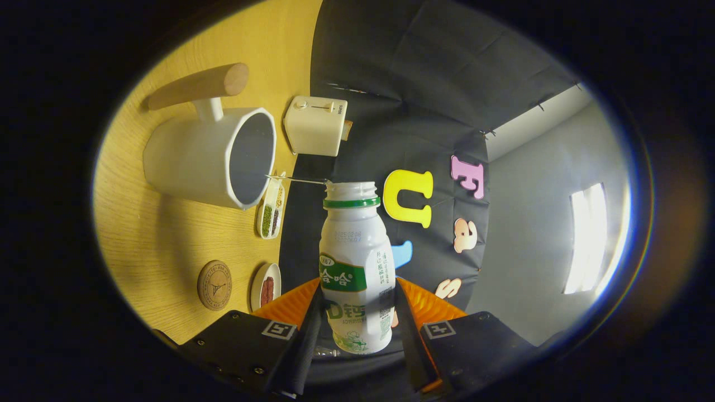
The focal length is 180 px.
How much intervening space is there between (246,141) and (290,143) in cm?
54.1

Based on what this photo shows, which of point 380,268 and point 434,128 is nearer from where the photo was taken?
point 380,268

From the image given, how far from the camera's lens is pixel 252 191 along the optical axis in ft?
0.44

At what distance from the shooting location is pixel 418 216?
0.93m

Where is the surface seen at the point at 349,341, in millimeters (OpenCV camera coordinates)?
(-10, 122, 107)

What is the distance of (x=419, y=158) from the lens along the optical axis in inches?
39.22

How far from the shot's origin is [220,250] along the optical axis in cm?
21.0

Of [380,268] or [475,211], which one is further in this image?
[475,211]

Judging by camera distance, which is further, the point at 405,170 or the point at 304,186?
the point at 405,170

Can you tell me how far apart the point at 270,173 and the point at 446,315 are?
0.635 feet

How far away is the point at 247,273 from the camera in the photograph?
1.018 feet

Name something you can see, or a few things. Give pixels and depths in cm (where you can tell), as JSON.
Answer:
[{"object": "wooden table", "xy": [167, 234]}, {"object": "green ring", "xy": [351, 202]}, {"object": "round wooden coaster", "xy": [214, 285]}, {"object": "white cup", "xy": [209, 156]}, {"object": "bottle", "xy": [356, 268], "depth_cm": 10.1}, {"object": "small round plate", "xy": [266, 286]}]

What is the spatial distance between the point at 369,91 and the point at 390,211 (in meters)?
0.86

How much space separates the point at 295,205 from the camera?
0.77m

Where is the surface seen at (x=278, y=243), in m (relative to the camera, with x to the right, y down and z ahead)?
(-0.291, 0.139, 0.577)

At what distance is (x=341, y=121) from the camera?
1.707 feet

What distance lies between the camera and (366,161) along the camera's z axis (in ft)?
2.95

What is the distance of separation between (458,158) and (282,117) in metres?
1.10
